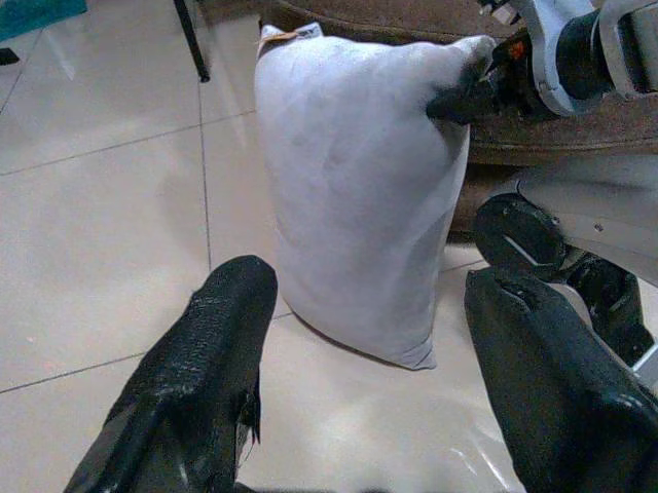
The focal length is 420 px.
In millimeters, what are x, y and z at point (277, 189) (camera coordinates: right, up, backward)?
(-68, 71, -517)

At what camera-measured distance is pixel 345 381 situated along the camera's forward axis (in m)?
0.605

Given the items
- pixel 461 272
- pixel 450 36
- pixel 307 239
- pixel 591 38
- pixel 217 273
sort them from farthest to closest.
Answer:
pixel 461 272 > pixel 307 239 > pixel 450 36 > pixel 591 38 > pixel 217 273

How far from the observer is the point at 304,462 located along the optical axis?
21.71 inches

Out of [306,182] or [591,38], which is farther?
[306,182]

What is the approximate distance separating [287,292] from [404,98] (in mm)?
364

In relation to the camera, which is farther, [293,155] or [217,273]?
[293,155]

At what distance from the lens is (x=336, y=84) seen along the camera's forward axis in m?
0.407

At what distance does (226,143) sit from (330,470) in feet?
2.287

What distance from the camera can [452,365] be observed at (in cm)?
60.3

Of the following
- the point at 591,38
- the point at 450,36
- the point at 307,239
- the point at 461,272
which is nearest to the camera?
the point at 591,38

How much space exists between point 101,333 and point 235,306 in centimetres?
72.0

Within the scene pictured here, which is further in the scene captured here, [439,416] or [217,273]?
[439,416]

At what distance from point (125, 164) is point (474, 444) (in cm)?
87.2

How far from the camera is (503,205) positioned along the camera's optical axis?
390 mm

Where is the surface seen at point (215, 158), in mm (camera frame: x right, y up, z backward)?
(-255, 193, -912)

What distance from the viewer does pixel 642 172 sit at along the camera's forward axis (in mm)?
305

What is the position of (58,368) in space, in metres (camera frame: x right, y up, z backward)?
(-0.430, -0.190, -0.655)

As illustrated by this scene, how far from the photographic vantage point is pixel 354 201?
451mm

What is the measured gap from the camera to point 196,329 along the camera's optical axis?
6.9 centimetres

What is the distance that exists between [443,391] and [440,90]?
40.8 cm

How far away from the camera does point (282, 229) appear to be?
55.9 cm

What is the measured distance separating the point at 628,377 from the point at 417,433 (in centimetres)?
55.5
